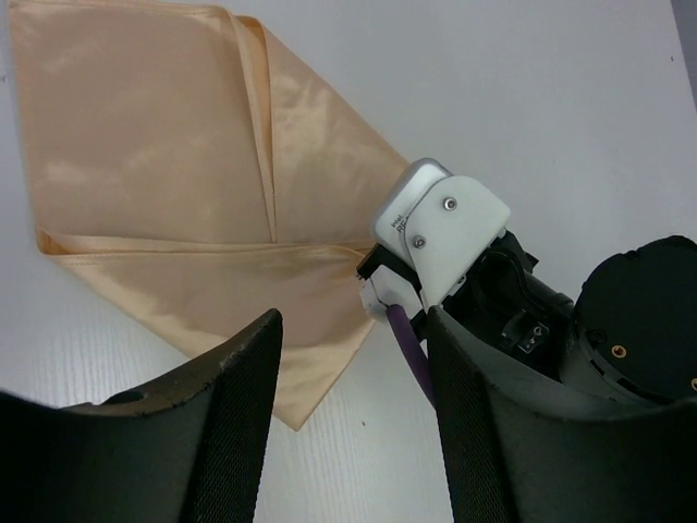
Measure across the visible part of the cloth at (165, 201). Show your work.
Real size ≈ 24.1 cm
Opposite edges: (101, 294), (278, 40)
Size in pixels = sqrt((278 - 101)^2 + (294 - 40)^2) = 310 px
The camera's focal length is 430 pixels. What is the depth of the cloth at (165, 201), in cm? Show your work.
Depth = focal length * real size / size in pixels = 430 * 24.1 / 310 = 33.4 cm
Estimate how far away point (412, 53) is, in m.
0.413
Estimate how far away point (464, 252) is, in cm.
17.6
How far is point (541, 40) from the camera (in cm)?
48.5
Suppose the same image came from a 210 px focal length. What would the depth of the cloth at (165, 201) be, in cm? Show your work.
Depth = focal length * real size / size in pixels = 210 * 24.1 / 310 = 16.3 cm
